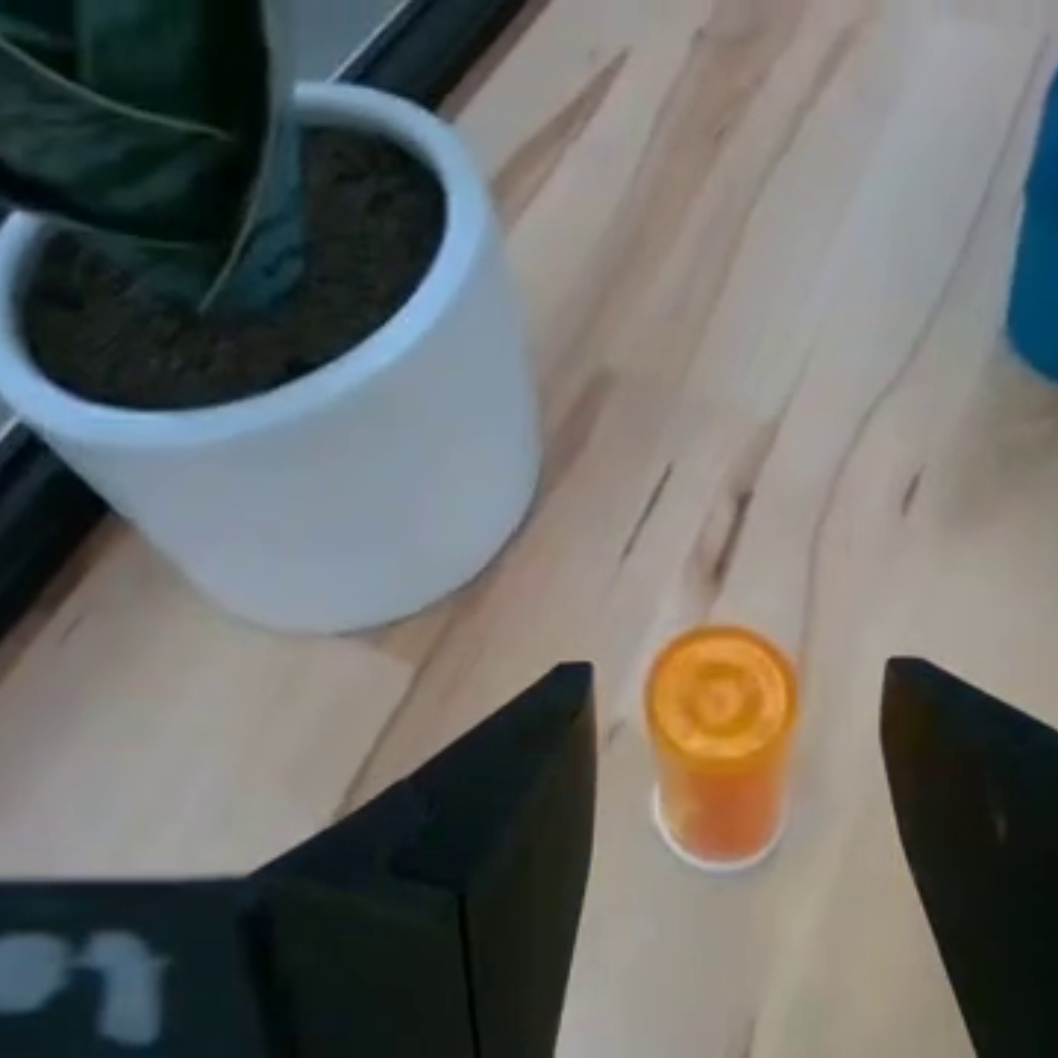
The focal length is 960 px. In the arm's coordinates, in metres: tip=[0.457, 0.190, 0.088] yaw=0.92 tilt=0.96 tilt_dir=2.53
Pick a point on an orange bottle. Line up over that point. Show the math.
Orange bottle: pixel (718, 745)
Going straight down, the gripper lands at: (743, 903)
Offset right in the picture ~ -0.004 m
Offset up in the picture ~ 0.006 m
Picture right, in the arm's axes = (cos(yaw), sin(yaw)) = (cos(0.92), sin(0.92)) = (0.606, 0.796)
Picture up, in the arm's axes = (-sin(yaw), cos(yaw)) = (-0.796, 0.606)
Move = offset right * picture right + offset up * picture up = -0.004 * (0.606, 0.796) + 0.006 * (-0.796, 0.606) = (-0.007, 0.000) m
New position = tip + move = (0.457, 0.190) + (-0.007, 0.000) = (0.450, 0.190) m
Distance to move = sqrt((-0.007)**2 + 0.000**2) = 0.007 m
Lined up before moving (within 0.02 m)? 0.007 < 0.02, so yes
